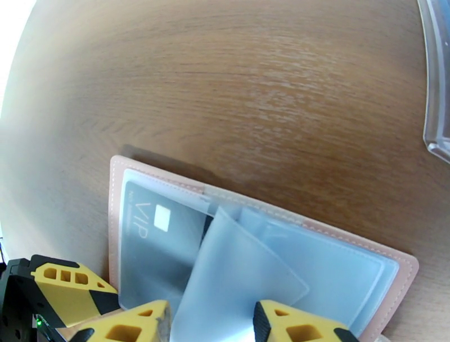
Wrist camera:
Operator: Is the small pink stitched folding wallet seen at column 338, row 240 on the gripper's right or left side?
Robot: right
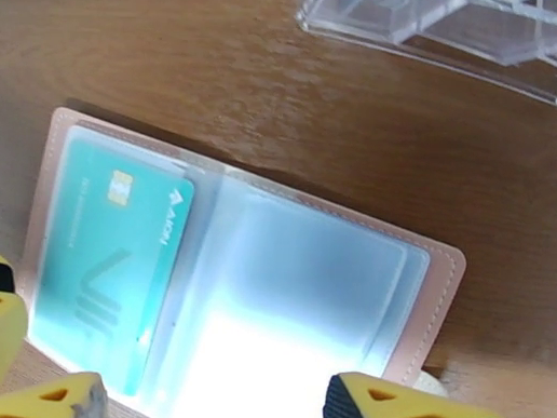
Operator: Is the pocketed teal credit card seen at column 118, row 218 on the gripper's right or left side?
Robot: left
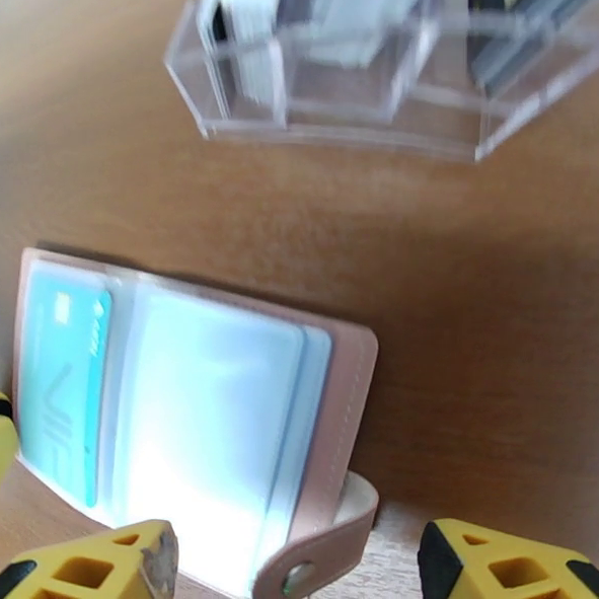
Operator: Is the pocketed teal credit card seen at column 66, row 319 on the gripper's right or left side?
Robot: left
